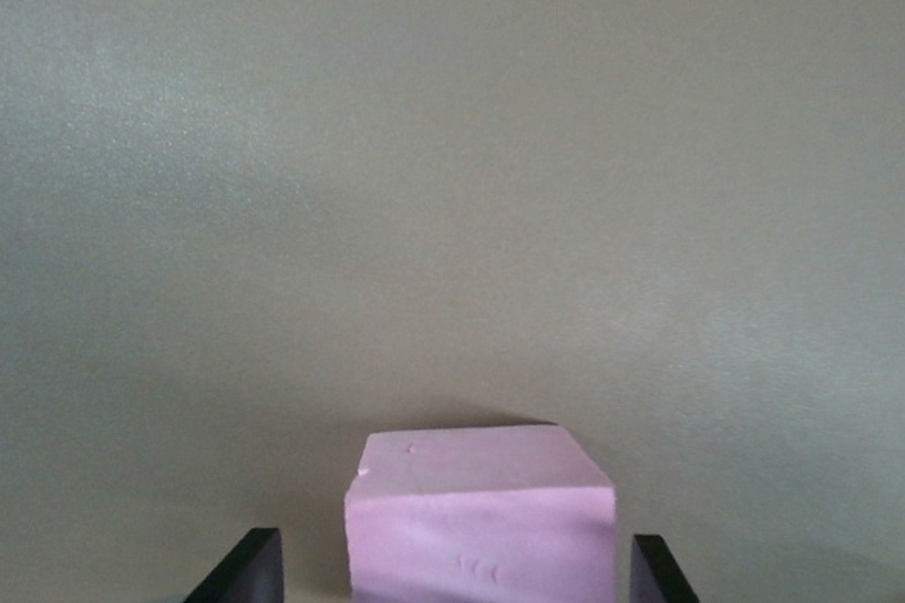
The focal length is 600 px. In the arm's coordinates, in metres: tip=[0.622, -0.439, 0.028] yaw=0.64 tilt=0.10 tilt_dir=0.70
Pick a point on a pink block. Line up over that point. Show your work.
Pink block: pixel (481, 530)
Spot straight below the gripper: (457, 562)
Offset right in the image ≈ 0.005 m
Offset up in the image ≈ 0.020 m
Image right, in the arm's axes = (cos(yaw), sin(yaw)) = (cos(0.64), sin(0.64)) = (0.802, 0.597)
Image up, in the arm's axes = (-sin(yaw), cos(yaw)) = (-0.597, 0.802)
Move = offset right × image right + offset up × image up = 0.005 × (0.802, 0.597) + 0.020 × (-0.597, 0.802) = (-0.008, 0.019) m
Target = tip + move = (0.622, -0.439) + (-0.008, 0.019) = (0.614, -0.420) m
Distance to move = √((-0.008)² + 0.019²) = 0.021 m
Already lined up (within 0.02 m)? 0.021 ≥ 0.02, so no
